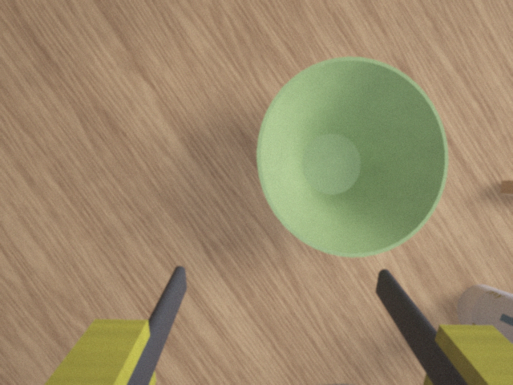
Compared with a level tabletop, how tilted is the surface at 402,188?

48 degrees

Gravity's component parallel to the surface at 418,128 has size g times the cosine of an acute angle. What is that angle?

42 degrees

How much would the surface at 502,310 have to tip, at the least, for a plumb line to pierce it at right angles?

90 degrees

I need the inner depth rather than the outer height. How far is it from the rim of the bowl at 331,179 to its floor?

4.5 centimetres

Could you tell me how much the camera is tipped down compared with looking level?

84 degrees

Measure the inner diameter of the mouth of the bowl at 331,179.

13.5 centimetres

